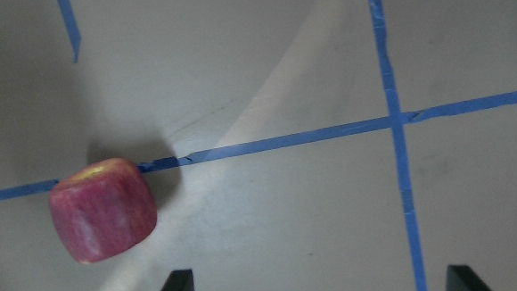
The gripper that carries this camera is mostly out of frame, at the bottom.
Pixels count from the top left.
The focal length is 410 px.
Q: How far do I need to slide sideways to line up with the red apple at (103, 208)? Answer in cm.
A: Probably 14.9 cm to the left.
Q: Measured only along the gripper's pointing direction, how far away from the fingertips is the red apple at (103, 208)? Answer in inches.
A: Around 5.8 in to go.
